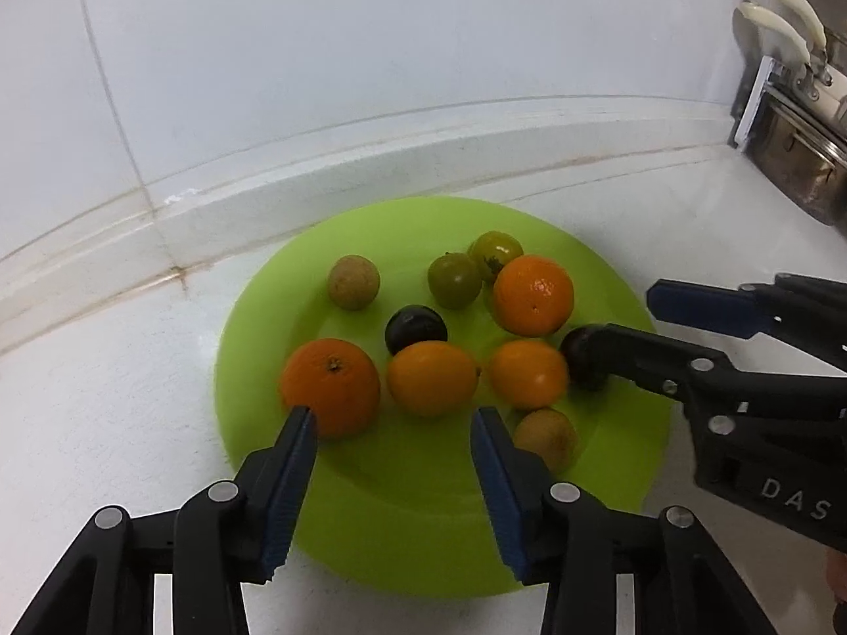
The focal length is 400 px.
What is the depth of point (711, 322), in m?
0.12
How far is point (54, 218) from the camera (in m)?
0.18
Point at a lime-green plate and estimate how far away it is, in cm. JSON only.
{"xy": [409, 536], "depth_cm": 13.1}
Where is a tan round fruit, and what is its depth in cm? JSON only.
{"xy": [354, 282], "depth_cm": 19.6}
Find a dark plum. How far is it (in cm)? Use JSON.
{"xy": [416, 329], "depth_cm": 17.6}
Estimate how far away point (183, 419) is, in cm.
17.4
